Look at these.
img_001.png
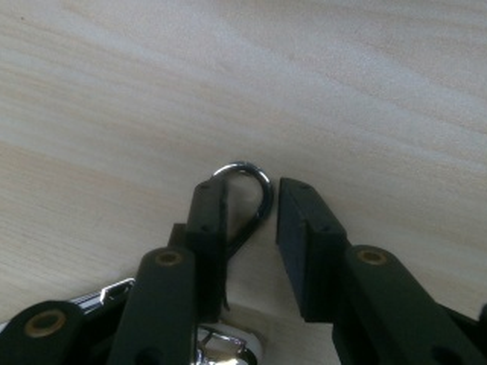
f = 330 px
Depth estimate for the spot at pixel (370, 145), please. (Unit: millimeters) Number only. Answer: 104
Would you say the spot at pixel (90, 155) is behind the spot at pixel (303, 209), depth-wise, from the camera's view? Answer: Yep.
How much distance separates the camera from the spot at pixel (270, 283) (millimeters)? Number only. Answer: 113
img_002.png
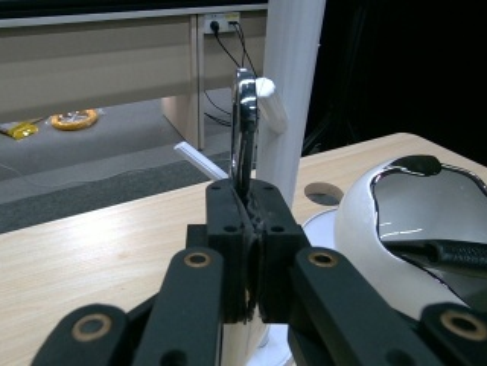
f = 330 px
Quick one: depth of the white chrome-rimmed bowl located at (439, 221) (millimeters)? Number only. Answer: 305
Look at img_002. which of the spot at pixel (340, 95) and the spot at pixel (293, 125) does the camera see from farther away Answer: spot at pixel (340, 95)
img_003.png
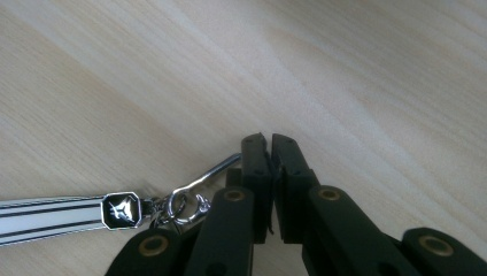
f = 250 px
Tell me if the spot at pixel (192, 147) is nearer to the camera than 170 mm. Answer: Yep.
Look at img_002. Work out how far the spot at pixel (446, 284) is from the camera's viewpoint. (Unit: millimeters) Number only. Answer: 212
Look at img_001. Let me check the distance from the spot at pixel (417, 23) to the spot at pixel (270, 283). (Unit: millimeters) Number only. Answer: 92
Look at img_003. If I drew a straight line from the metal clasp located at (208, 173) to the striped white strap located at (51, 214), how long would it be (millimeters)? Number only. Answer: 69
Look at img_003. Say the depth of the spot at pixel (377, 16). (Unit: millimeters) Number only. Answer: 112
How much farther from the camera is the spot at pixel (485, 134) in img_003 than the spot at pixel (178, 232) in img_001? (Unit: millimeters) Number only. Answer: 25
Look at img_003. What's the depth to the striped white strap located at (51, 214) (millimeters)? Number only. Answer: 106
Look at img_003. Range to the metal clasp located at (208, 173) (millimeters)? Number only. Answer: 113
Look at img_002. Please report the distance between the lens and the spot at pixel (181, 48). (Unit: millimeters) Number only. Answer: 1468
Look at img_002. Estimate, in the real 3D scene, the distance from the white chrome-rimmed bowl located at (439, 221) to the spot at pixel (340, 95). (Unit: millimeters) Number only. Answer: 1128
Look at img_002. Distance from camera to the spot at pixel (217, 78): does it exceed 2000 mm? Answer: Nope.
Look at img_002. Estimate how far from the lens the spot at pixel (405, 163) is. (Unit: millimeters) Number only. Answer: 252
